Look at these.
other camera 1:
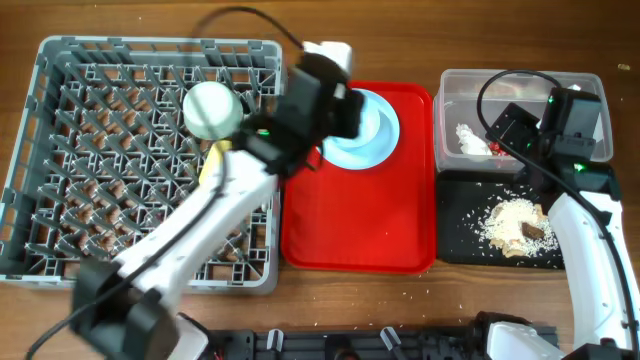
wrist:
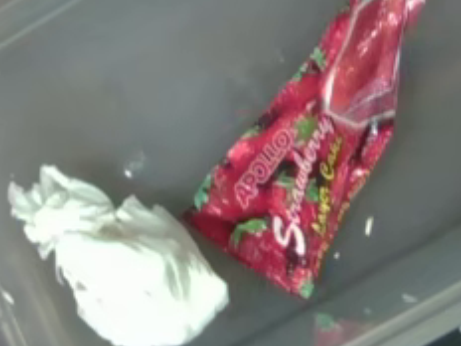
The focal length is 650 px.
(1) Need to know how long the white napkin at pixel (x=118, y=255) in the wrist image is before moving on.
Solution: 3.0 inches
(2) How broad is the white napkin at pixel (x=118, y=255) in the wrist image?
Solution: 1.7 inches
